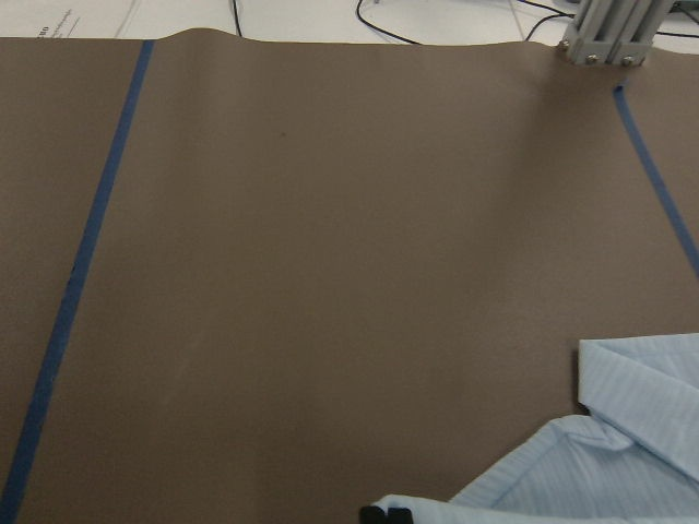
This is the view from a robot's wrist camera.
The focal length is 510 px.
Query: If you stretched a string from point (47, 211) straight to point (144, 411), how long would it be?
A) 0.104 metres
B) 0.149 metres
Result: B
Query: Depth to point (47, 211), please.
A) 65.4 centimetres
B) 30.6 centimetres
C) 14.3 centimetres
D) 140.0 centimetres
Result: B
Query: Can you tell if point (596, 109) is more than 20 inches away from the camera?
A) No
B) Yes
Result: A
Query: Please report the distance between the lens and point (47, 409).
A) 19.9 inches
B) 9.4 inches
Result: B
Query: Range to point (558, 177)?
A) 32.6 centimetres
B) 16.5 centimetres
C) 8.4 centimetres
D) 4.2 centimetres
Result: A
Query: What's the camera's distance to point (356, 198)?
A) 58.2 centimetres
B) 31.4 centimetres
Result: B
